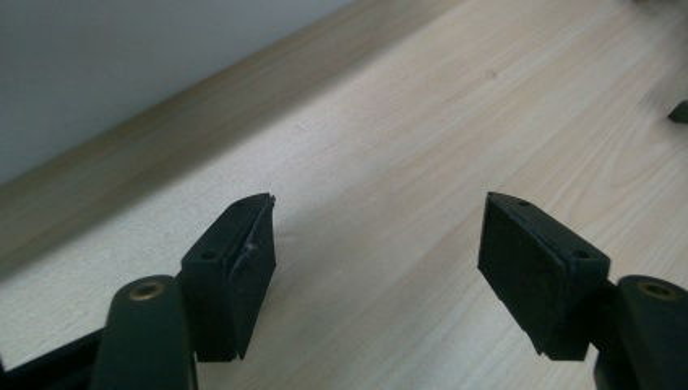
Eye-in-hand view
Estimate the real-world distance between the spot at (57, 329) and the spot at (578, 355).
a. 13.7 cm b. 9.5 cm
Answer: a.
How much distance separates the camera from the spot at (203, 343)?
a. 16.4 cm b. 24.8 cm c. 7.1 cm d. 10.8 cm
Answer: c.
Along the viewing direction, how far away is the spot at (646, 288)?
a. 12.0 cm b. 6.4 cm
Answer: b.
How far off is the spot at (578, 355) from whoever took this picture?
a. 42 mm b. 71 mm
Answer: b.
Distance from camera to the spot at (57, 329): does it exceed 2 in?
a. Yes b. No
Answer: a.
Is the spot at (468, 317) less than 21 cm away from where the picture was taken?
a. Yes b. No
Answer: a.
